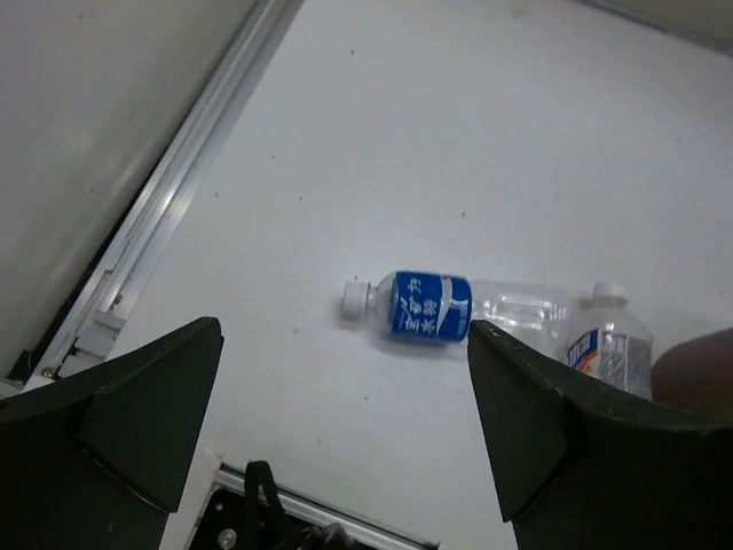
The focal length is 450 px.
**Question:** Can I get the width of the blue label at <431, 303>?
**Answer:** 0.069 metres

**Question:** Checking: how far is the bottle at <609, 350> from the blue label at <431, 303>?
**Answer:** 0.165 metres

